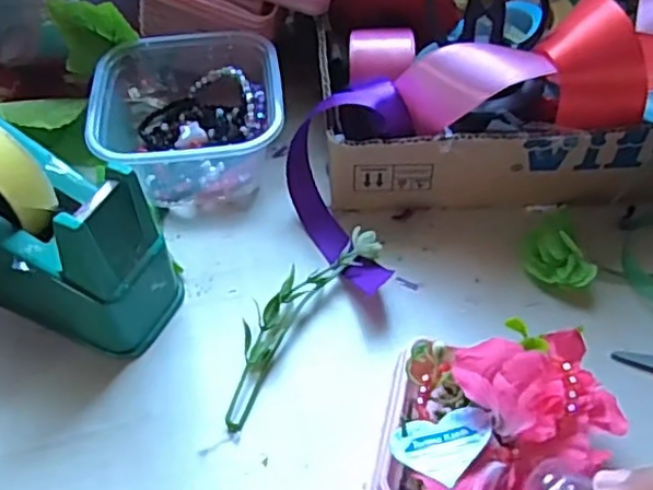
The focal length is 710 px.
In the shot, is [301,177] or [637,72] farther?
[301,177]

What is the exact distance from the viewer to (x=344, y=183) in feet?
1.415

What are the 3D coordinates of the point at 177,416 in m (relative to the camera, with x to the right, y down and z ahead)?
(-0.077, 0.088, 0.367)

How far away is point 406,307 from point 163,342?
0.138 metres

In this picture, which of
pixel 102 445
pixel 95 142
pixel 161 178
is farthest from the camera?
pixel 161 178

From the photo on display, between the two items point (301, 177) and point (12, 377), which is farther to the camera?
point (301, 177)

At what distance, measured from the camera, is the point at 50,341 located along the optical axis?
0.395 meters

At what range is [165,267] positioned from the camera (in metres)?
0.385

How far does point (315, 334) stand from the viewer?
15.78 inches

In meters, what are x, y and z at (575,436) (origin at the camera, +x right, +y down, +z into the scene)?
(0.105, 0.080, 0.314)

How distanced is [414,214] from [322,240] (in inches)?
2.39

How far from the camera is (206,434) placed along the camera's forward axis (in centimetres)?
36.1

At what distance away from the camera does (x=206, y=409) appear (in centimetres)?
37.0

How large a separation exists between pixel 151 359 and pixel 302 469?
0.102 meters

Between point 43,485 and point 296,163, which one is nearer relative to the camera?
point 43,485

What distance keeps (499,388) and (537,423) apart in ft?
0.065

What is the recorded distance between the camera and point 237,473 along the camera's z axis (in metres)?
0.350

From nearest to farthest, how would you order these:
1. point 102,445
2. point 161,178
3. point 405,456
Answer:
1. point 405,456
2. point 102,445
3. point 161,178

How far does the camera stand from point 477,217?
446 mm

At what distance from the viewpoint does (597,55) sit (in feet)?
1.219

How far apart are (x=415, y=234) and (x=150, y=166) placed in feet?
0.572

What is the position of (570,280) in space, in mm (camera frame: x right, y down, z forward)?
(134, 19, 402)

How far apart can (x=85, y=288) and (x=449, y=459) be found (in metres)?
0.188
